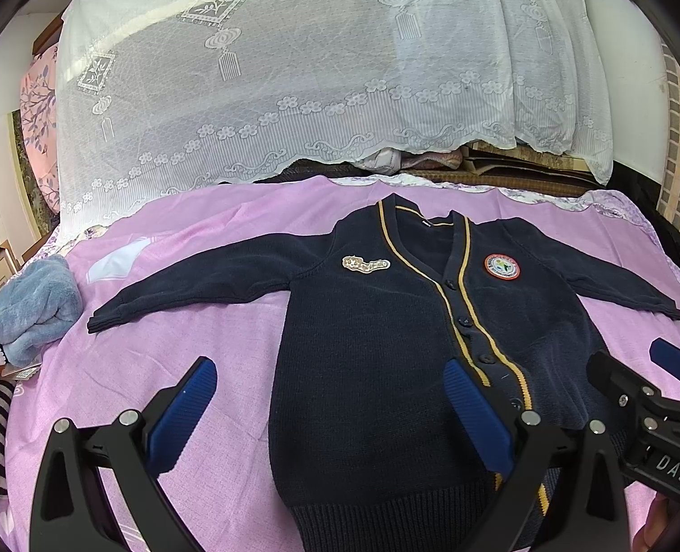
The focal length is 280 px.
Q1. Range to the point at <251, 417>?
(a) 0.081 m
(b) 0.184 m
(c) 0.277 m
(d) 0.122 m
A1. b

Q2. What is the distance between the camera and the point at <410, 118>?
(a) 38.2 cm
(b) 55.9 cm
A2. b

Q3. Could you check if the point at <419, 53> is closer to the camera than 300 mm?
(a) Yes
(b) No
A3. b

